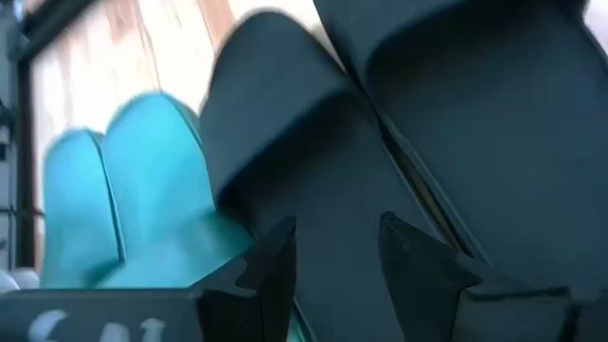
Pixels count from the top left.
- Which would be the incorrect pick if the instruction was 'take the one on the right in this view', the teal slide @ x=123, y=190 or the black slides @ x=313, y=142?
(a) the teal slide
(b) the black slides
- (a) the teal slide
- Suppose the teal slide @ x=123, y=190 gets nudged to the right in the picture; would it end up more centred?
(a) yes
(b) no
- (a) yes
